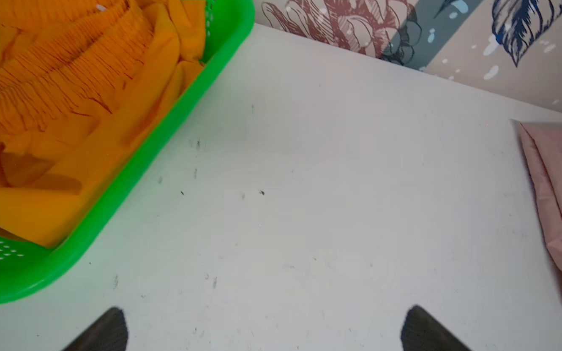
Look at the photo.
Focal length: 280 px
- which one is more distant the point at x=385, y=72 or the point at x=364, y=254
- The point at x=385, y=72
- What is the distance between the camera and the point at x=478, y=21?
- 43.8 cm
- What's the camera depth reading for the point at x=120, y=109?
- 26.3 cm
- Camera-to-point at x=107, y=70 range?
- 29.7 cm
- What distance is the point at x=51, y=82 from the camera at?
- 27.3 cm
